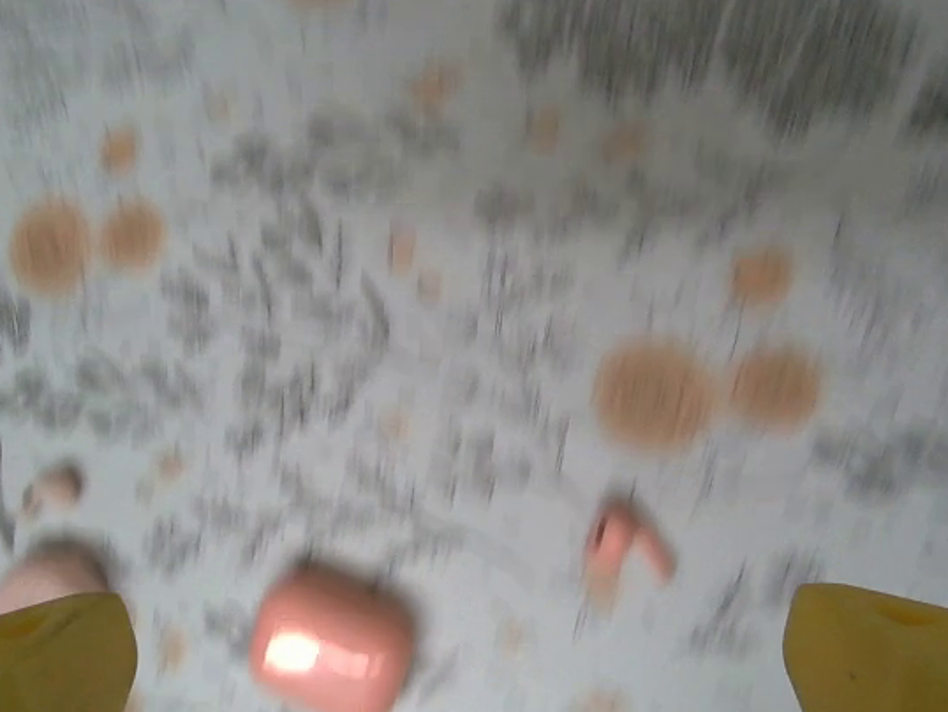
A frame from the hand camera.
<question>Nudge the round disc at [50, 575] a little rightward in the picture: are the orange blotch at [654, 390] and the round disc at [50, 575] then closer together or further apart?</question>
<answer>Closer together</answer>
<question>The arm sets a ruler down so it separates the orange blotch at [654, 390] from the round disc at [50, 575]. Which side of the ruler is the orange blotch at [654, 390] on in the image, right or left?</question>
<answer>Right</answer>
